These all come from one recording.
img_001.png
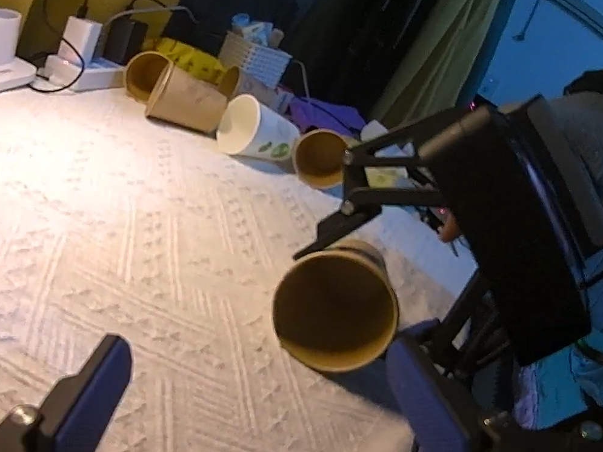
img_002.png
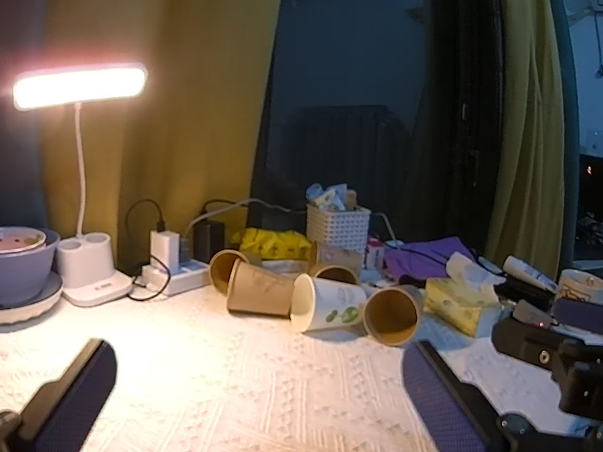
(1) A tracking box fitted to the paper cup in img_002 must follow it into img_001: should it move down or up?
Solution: up
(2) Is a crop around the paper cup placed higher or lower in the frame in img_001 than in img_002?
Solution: higher
